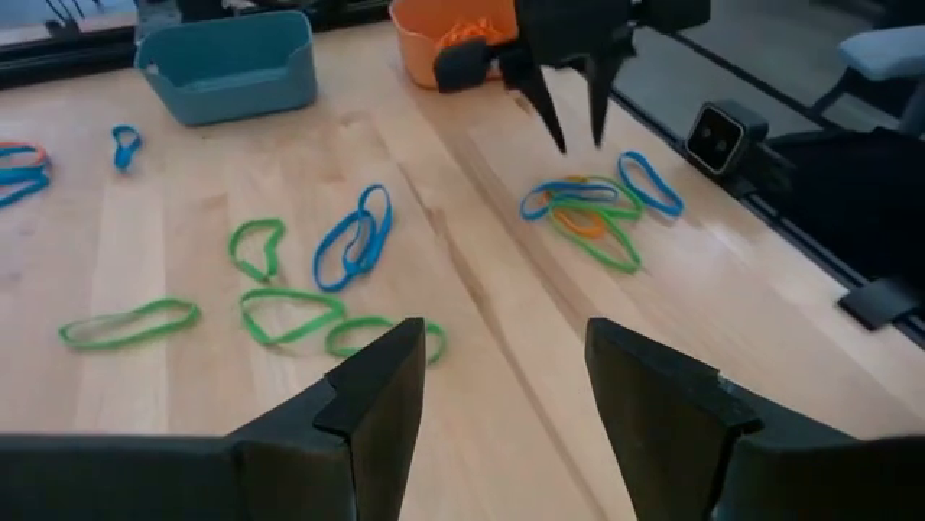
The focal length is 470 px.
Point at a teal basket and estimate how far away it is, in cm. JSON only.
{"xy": [226, 67], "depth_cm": 49.2}
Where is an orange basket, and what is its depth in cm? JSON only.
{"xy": [435, 22], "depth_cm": 52.0}
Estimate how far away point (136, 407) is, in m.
0.259
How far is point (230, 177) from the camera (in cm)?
39.6
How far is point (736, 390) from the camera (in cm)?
7.1
